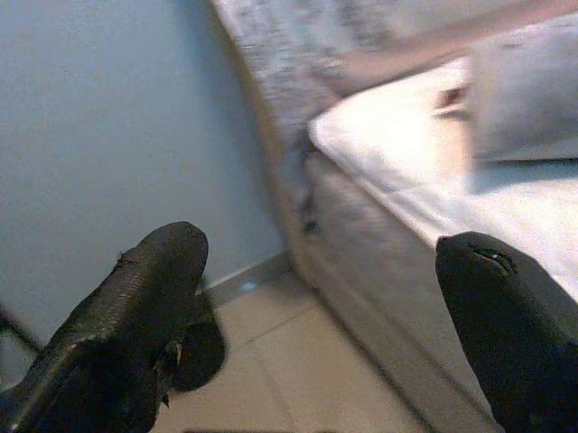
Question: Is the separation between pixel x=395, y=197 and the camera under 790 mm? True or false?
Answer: true

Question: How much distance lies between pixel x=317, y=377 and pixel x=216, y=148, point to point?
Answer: 610 mm

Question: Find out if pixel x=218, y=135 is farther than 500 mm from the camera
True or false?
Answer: true

